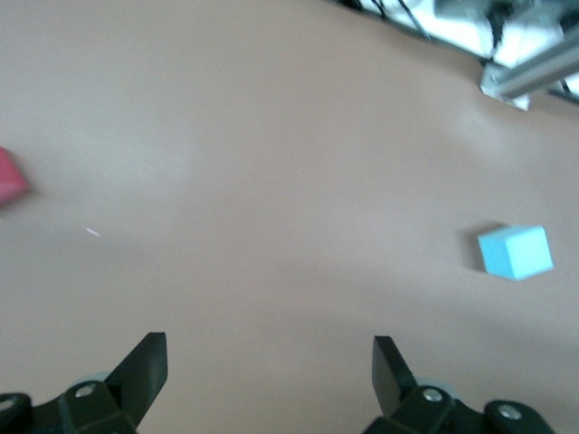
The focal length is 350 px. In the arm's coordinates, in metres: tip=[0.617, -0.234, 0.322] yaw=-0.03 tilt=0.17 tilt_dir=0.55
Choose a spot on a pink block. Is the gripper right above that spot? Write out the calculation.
Pink block: at (13, 184)
Spot straight below the gripper: (251, 268)
Error right in the picture ≈ -0.294 m
Error up in the picture ≈ 0.114 m
Picture right, in the arm's axes = (cos(yaw), sin(yaw)) = (cos(-0.03), sin(-0.03)) = (1.000, -0.030)
Picture up, in the arm's axes = (-sin(yaw), cos(yaw)) = (0.030, 1.000)
Move = error right · picture right + error up · picture up = -0.294 · (1.000, -0.030) + 0.114 · (0.030, 1.000) = (-0.291, 0.123) m
New position = tip + move = (0.617, -0.234) + (-0.291, 0.123) = (0.326, -0.111) m
Length of the move = √((-0.291)² + 0.123²) = 0.316 m
Lined up (within 0.02 m)? 0.316 ≥ 0.02, so no
